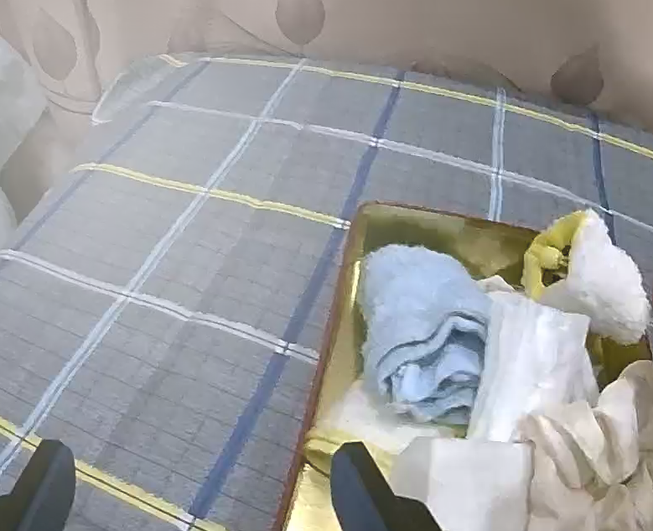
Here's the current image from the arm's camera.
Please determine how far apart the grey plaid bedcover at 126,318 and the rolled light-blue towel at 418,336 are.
approximately 171 millimetres

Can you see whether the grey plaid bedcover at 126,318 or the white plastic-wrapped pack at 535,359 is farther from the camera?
the grey plaid bedcover

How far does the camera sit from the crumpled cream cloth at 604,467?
approximately 163 millimetres

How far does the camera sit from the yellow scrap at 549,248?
approximately 252 millimetres

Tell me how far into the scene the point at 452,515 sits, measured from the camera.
approximately 160 millimetres

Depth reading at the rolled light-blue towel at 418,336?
approximately 214 millimetres

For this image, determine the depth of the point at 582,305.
approximately 224 millimetres

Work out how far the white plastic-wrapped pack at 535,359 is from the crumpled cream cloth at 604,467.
approximately 52 millimetres

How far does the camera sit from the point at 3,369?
approximately 250 millimetres

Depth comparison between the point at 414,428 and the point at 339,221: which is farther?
the point at 339,221

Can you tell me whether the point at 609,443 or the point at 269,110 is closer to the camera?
the point at 609,443

